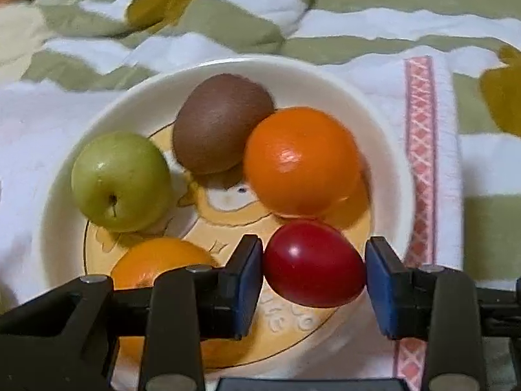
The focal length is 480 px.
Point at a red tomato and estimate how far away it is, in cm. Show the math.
Pixel: (314, 264)
Edges: (314, 221), (314, 307)
Apparent span = 307 - 221 = 86 px
True span ≈ 2.6 cm
Depth = focal length · true span / apparent span = 480 · 2.6 / 86 = 14.5 cm
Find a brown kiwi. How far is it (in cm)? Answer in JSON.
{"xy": [222, 122], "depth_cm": 25.3}
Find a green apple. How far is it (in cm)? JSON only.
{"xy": [121, 181], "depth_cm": 22.3}
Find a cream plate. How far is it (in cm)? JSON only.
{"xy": [385, 149], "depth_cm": 23.8}
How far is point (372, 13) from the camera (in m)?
0.668
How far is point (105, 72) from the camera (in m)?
0.662
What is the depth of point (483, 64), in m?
0.492
